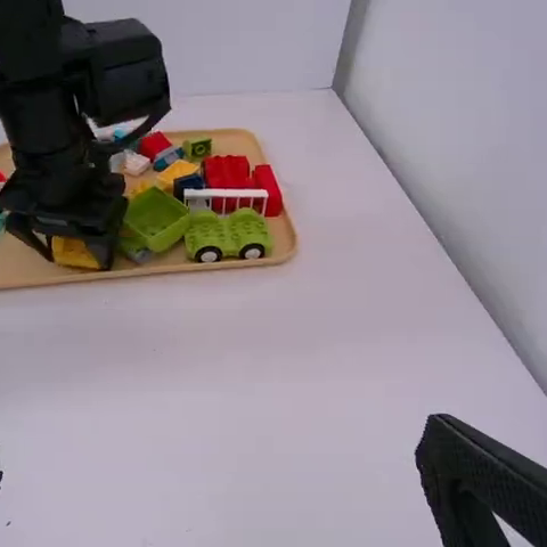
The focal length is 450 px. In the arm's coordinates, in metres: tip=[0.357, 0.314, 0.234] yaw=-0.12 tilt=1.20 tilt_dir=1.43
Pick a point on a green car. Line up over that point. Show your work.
Green car: at (214, 238)
Going straight down, the gripper lands: below the image
Offset right in the image ≈ 0.014 m
Offset up in the image ≈ 0.323 m
Image right, in the arm's axes = (cos(yaw), sin(yaw)) = (cos(-0.12), sin(-0.12)) = (0.993, -0.120)
Image up, in the arm's axes = (-sin(yaw), cos(yaw)) = (0.120, 0.993)
Move = offset right × image right + offset up × image up = 0.014 × (0.993, -0.120) + 0.323 × (0.120, 0.993) = (0.053, 0.319) m
New position = tip + move = (0.357, 0.314) + (0.053, 0.319) = (0.410, 0.633) m
Length of the move = √(0.053² + 0.319²) = 0.323 m
Already lined up (within 0.02 m)? 0.323 ≥ 0.02, so no
